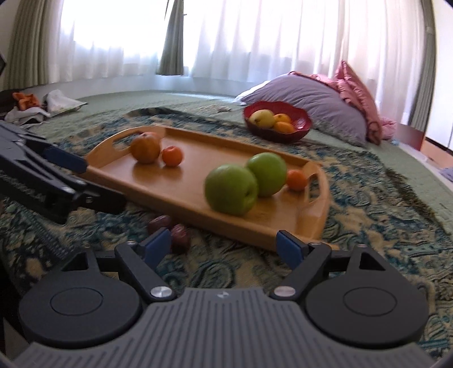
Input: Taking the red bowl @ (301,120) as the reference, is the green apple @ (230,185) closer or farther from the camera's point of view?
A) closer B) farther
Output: A)
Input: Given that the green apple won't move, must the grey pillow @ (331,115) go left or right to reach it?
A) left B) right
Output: A)
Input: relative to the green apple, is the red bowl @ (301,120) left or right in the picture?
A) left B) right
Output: B)
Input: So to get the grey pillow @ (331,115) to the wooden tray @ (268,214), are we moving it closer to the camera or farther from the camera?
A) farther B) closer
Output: B)
